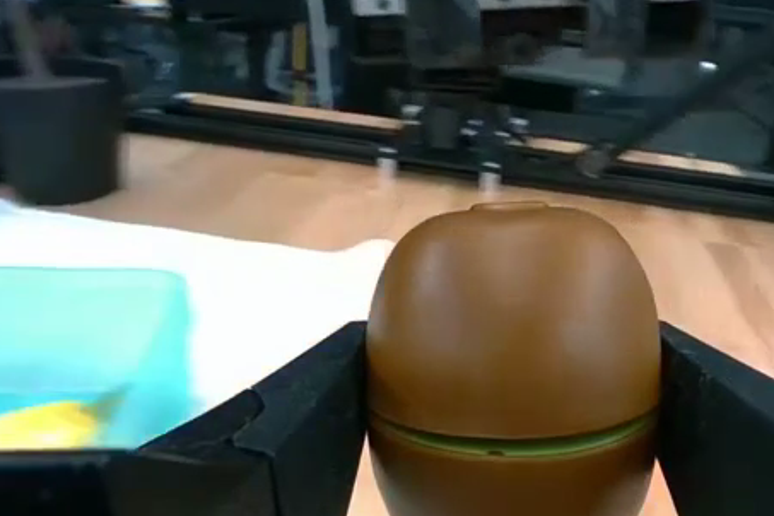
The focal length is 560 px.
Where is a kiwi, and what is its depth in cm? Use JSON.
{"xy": [515, 373], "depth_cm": 7.6}
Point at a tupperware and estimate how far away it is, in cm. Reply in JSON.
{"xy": [43, 332], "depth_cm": 26.0}
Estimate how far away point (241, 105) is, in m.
0.710
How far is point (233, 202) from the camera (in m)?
0.480
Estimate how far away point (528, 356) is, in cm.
7.6
